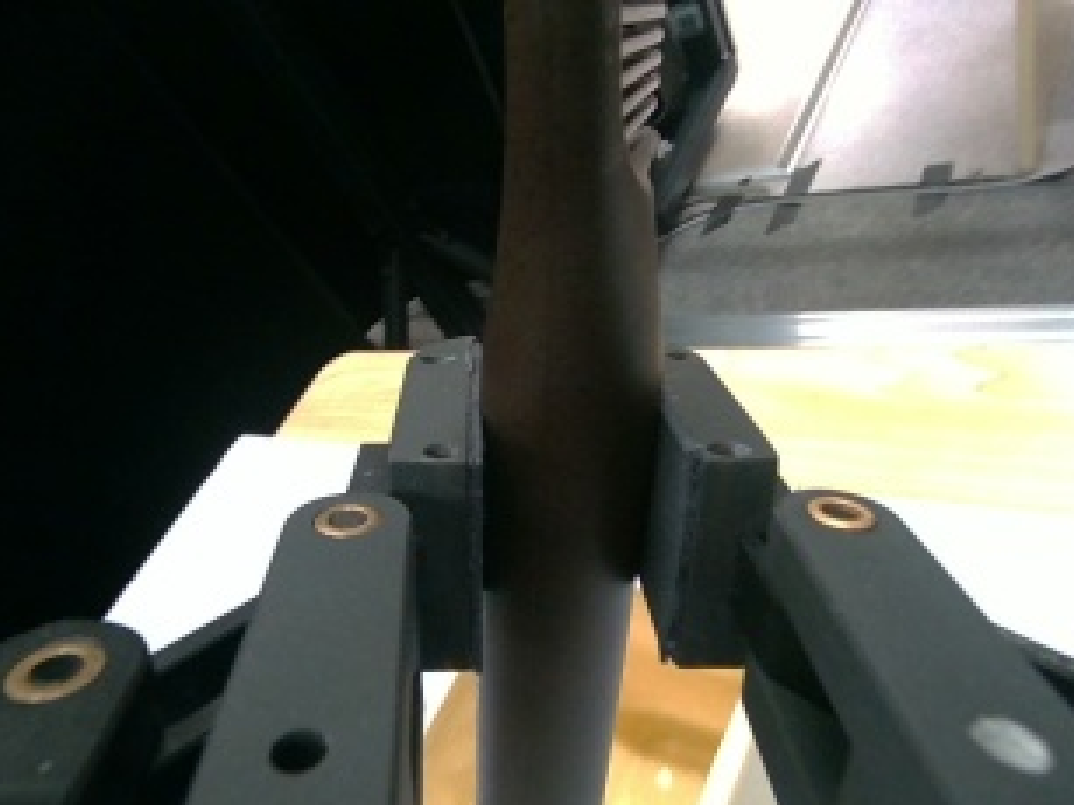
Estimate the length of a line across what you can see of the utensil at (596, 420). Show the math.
Actual size ≈ 2.0 cm
Edge pixels: (483, 419), (658, 421)
Size in pixels = √((658 - 483)² + (421 - 419)²) = 175 px
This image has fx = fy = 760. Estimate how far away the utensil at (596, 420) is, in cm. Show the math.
Distance = focal length × actual size / size in pixels = 760 × 2.0 / 175 = 8.7 cm
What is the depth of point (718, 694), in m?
0.27
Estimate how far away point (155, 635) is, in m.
0.46
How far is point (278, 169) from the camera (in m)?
1.34
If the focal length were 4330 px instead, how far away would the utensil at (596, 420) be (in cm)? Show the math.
Distance = focal length × actual size / size in pixels = 4330 × 2.0 / 175 = 49.5 cm
